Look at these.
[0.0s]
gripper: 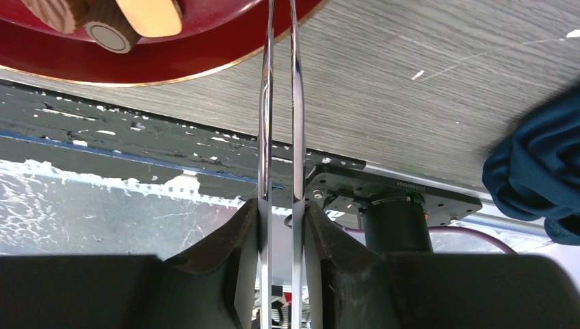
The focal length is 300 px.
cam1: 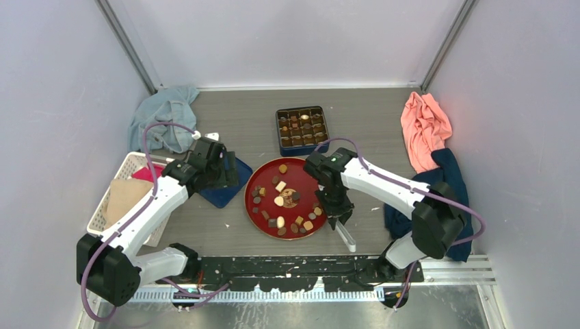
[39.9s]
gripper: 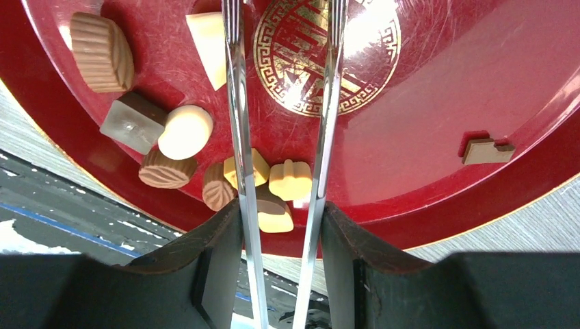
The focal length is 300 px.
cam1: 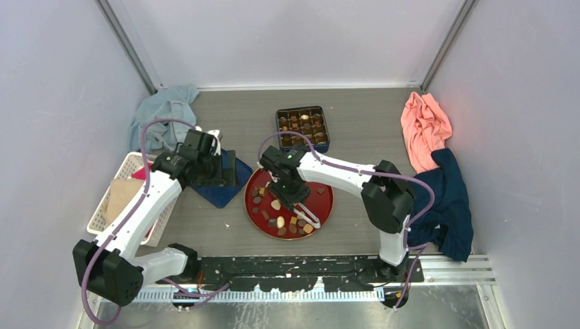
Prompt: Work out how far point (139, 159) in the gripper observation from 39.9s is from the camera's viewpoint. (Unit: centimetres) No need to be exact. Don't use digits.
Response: nineteen centimetres

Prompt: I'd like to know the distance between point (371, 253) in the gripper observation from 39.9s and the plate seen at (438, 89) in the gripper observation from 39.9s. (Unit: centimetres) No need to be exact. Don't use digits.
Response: twelve centimetres

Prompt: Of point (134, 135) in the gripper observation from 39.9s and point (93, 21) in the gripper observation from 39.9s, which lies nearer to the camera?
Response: point (93, 21) in the gripper observation from 39.9s

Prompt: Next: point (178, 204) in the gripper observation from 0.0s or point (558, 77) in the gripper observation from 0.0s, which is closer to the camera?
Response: point (558, 77) in the gripper observation from 0.0s

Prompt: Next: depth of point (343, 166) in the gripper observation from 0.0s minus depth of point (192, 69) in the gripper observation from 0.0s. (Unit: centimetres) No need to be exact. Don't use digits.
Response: twelve centimetres

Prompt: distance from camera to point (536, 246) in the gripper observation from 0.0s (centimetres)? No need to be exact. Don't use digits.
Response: forty-four centimetres

